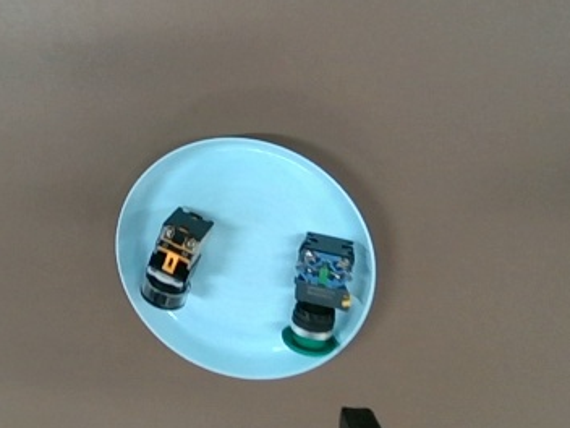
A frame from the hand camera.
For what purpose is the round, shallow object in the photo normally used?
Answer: It is a plate, which is normally used for holding or serving food.
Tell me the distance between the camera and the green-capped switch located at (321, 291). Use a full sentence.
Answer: Relative to the camera, the green-capped switch located at (321, 291) sits at a depth of 42.3 centimetres.
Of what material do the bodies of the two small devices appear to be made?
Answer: Their bodies appear to be made mainly of plastic, with some metal parts.
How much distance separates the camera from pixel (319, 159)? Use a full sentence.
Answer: From where the picture was taken, pixel (319, 159) is about 42.3 centimetres away.
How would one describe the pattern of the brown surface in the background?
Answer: Plain, with no distinct pattern
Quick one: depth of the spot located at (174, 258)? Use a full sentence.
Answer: The camera is separated from the spot located at (174, 258) by 42.6 centimetres.
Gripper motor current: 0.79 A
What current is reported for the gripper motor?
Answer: 0.79 A
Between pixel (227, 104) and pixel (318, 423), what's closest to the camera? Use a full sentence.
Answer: Of pixel (227, 104) and pixel (318, 423), the shallower in depth is pixel (227, 104).
